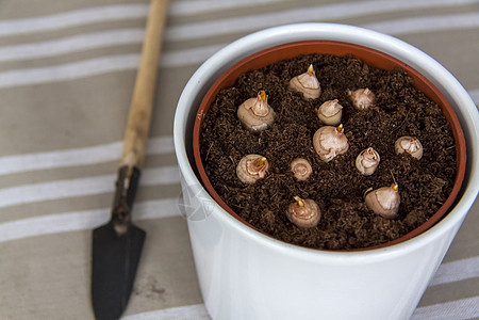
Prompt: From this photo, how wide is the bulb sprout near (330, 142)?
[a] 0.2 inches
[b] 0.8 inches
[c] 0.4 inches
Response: [b]

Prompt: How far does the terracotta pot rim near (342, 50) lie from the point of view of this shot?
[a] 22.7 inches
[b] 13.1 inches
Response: [a]

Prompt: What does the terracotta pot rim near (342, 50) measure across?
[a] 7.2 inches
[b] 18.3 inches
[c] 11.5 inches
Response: [a]

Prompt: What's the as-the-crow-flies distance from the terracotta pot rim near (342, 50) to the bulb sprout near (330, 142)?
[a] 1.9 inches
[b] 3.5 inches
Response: [b]

